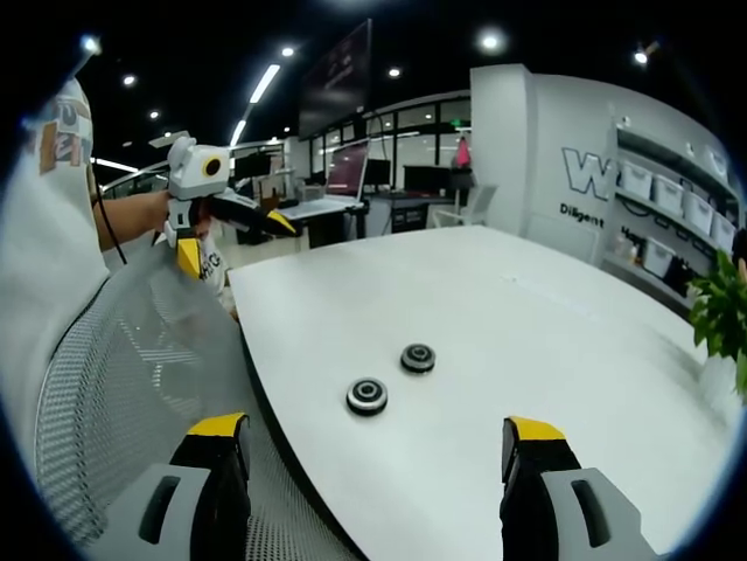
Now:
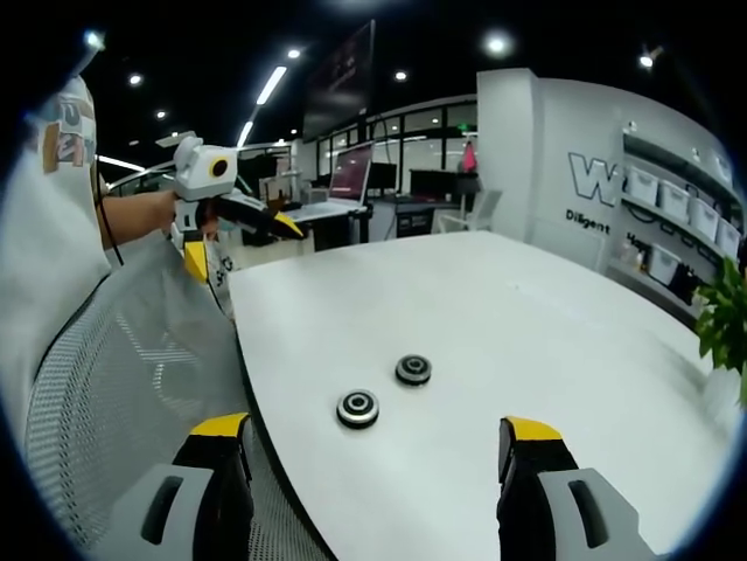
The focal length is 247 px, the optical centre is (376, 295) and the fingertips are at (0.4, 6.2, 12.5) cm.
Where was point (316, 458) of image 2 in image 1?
[328, 446]
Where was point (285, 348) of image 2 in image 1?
[290, 342]
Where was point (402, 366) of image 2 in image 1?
[407, 354]
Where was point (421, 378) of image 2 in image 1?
[426, 365]
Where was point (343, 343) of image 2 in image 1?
[347, 334]
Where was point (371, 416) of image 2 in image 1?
[379, 403]
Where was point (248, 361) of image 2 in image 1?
[254, 356]
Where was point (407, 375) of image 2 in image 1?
[412, 363]
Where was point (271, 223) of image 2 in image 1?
[264, 222]
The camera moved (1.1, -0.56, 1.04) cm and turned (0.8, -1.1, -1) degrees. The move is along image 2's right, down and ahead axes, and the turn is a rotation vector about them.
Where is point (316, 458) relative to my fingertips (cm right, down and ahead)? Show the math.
In image 1: (328, 446)
Lens distortion: too large to triangulate
Depth ≈ 18.7 cm
Right of the camera ≈ -5.5 cm
Down from the camera ≈ 15.0 cm
Offset = (right, down, depth) - fingertips = (-5.5, 15.0, 18.7) - (0.4, 6.2, 12.5) = (-5.9, 8.8, 6.2) cm
Between the fingers? no
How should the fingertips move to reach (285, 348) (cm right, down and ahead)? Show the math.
In image 1: (290, 342)
Lens distortion: small
Corrected for the turn = (290, 342) rotated by (-0.8, 1.1, 1) degrees = (294, 344)
Parallax in x = 294 - 285 = 9 px, too small to triangulate
Depth ≈ 32.8 cm
Right of the camera ≈ -12.9 cm
Down from the camera ≈ 7.5 cm
Offset = (right, down, depth) - fingertips = (-12.9, 7.5, 32.8) - (0.4, 6.2, 12.5) = (-13.3, 1.3, 20.3) cm
Between the fingers? no
